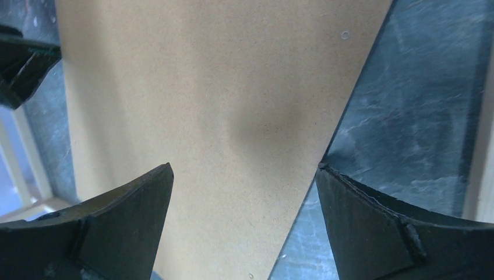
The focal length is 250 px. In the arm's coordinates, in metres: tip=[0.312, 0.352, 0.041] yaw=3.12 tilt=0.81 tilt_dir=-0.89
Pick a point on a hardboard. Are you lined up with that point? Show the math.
Hardboard: at (210, 83)
Where the gripper would land, going straight down: (267, 154)
Gap right in the image ≈ -0.047 m
Gap up in the image ≈ 0.046 m
Image right, in the arm's axes = (cos(yaw), sin(yaw)) = (cos(3.12), sin(3.12)) = (-1.000, 0.022)
Image up, in the arm's axes = (-sin(yaw), cos(yaw)) = (-0.022, -1.000)
Move = gap right × image right + gap up × image up = -0.047 × (-1.000, 0.022) + 0.046 × (-0.022, -1.000) = (0.046, -0.047) m
Target = tip + move = (0.312, 0.352) + (0.046, -0.047) = (0.358, 0.305) m
Length of the move = √(0.046² + (-0.047)²) = 0.066 m
Lined up (within 0.02 m)? 0.066 ≥ 0.02, so no
